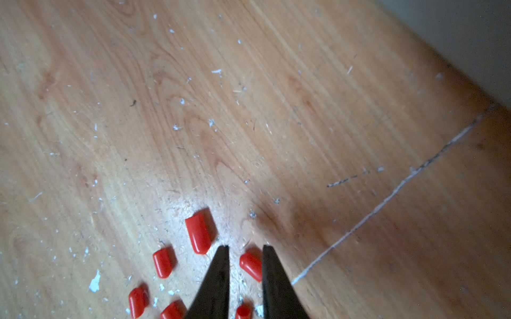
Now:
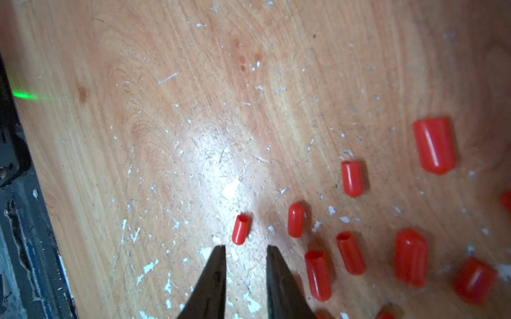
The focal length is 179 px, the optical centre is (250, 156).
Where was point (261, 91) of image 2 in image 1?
[101, 201]
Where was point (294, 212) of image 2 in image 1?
[132, 297]
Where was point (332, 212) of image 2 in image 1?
[162, 288]
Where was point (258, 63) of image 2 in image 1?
[95, 180]
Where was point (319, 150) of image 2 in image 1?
[145, 242]
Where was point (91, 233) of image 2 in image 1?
out of view
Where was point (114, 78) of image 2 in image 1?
out of view
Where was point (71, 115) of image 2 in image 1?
out of view
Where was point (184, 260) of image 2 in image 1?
out of view
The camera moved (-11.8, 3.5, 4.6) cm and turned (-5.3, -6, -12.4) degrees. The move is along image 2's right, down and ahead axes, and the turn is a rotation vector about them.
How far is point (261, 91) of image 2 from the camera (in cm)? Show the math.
Same point in image 1: (101, 201)
Lens distortion: small
With the camera's turn undone = (101, 201) rotated by (5.3, 6, 12.4) degrees = (128, 153)
Shift in x = 128 - 261 = -133 px
Pixels from centre = 128 - 250 = -122 px
Depth = (focal length * move right - pixels from centre * move ahead) / shift = (179 * (-11.8) - (-122) * 4.6) / (-133) = (-2112.2 - (-561.2)) / (-133) = -1551 / (-133) = 11.7 cm
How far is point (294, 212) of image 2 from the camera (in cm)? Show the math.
Same point in image 1: (132, 297)
Lens distortion: small, but non-square pixels can throw off triangulation
Depth by eye: about 10.6 cm
